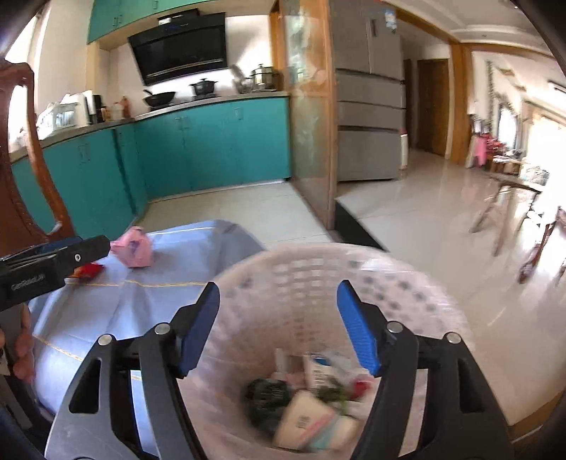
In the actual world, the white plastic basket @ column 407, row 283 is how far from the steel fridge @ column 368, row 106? roughly 1.77 m
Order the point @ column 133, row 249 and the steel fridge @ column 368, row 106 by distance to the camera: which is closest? the point @ column 133, row 249
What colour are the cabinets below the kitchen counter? They are teal.
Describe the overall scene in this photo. A gripper with dark jaws is held over a round, pale bin with assorted rubbish inside, next to a cloth-covered table. Behind it is a kitchen with cabinets, a worktop and cookware. To the right, a shiny tiled floor leads into a bright, open room with furniture.
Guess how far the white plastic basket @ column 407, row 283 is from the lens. roughly 0.23 m
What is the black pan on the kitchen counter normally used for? It is normally used for cooking food on a stove.
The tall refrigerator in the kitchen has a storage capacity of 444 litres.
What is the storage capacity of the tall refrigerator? Its storage capacity is 444 litres.
